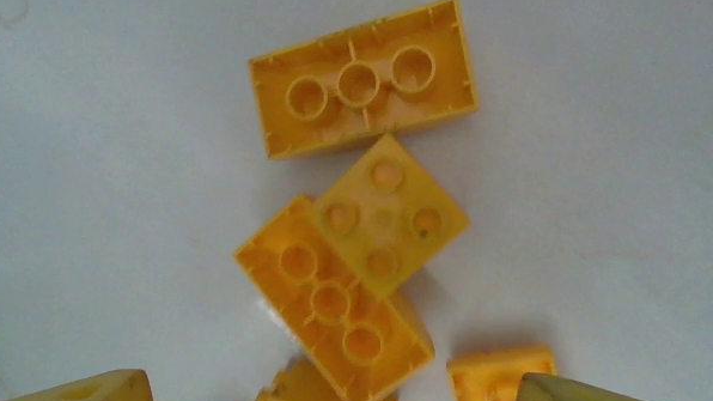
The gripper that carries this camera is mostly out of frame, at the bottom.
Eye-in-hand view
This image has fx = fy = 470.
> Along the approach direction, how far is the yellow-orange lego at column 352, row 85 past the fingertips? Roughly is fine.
I'd say 8 centimeters.
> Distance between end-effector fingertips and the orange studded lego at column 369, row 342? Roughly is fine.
That's about 5 centimeters.
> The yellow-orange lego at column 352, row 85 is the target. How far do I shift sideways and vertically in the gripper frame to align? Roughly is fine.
You'd move 1 centimeter right and 5 centimeters up.
